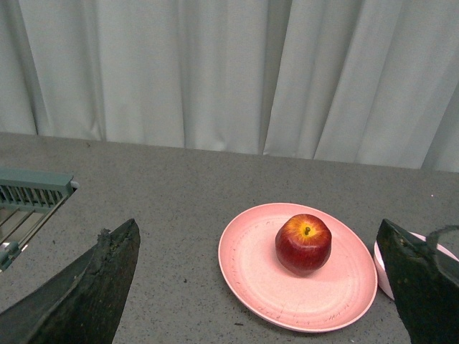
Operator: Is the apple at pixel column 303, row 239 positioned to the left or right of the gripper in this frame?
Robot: I'm going with right.
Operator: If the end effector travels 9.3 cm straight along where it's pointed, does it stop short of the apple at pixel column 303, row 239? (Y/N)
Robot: Y.
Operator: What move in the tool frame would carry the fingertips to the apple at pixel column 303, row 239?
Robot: Shift 9.2 cm right, 20.0 cm down and 21.3 cm forward.
